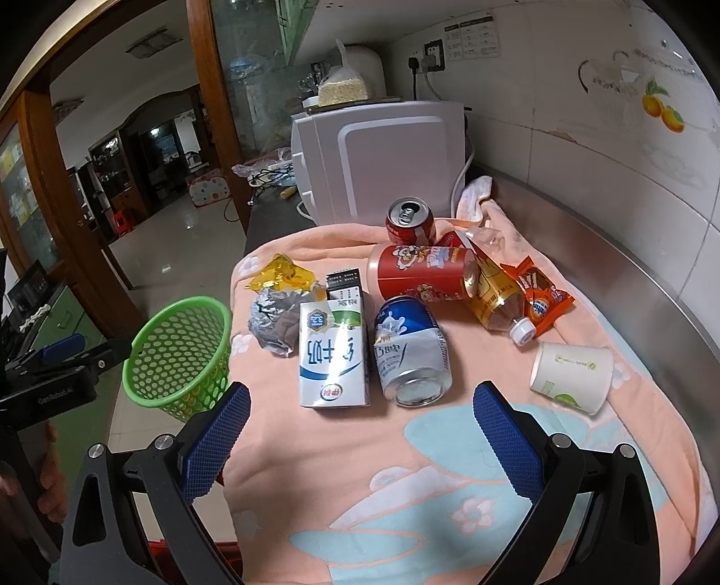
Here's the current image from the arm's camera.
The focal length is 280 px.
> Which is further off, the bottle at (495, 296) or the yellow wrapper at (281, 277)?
yellow wrapper
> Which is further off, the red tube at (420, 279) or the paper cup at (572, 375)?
red tube
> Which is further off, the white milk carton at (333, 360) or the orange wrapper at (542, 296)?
orange wrapper
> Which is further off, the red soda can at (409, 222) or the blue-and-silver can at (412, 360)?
red soda can
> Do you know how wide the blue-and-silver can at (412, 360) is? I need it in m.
0.071
